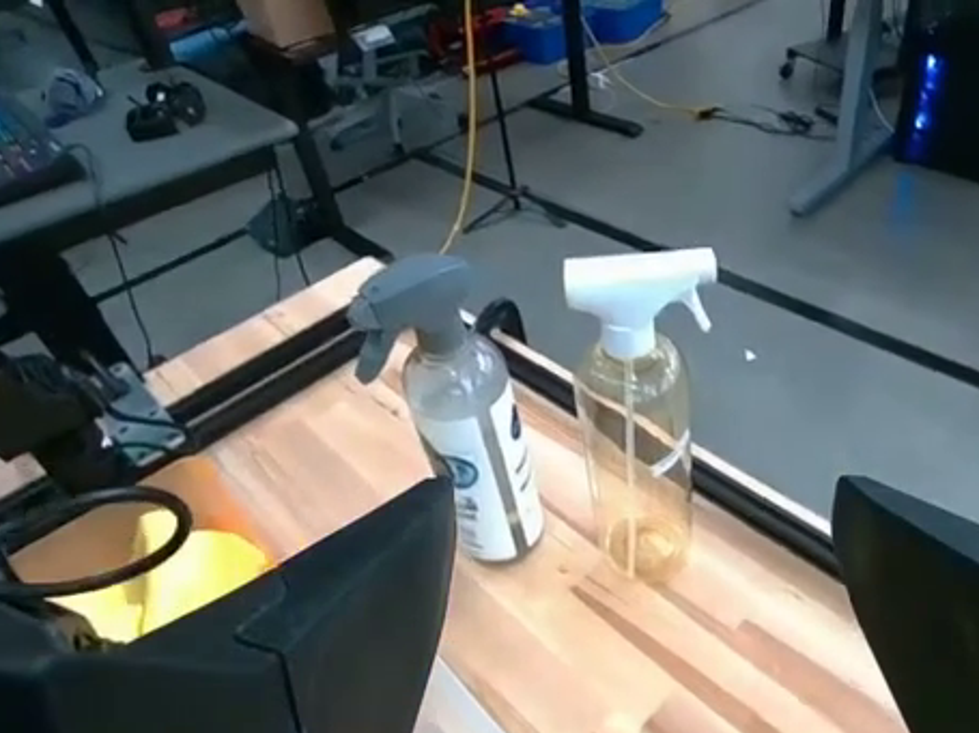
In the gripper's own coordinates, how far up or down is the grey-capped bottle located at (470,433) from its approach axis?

13.6cm down

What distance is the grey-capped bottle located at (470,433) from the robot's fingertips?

37.1cm

